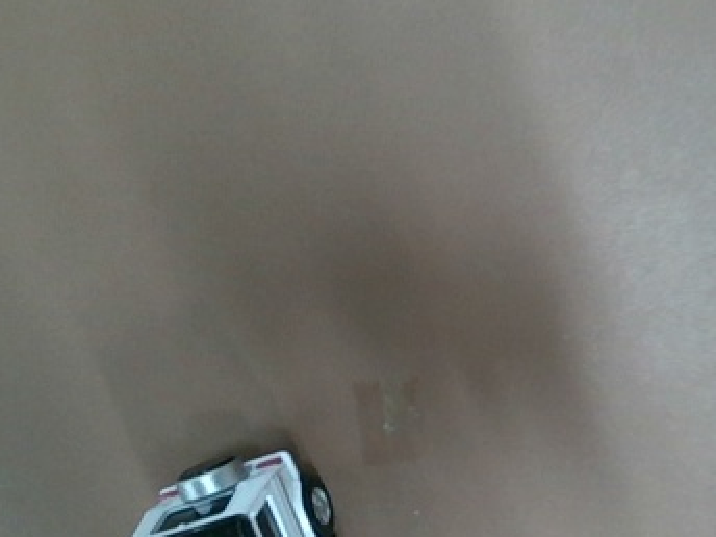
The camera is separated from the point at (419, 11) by 254 millimetres.
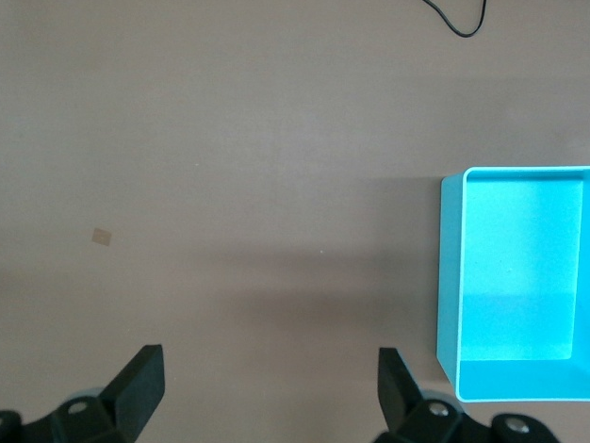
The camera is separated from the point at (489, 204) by 566 millimetres.
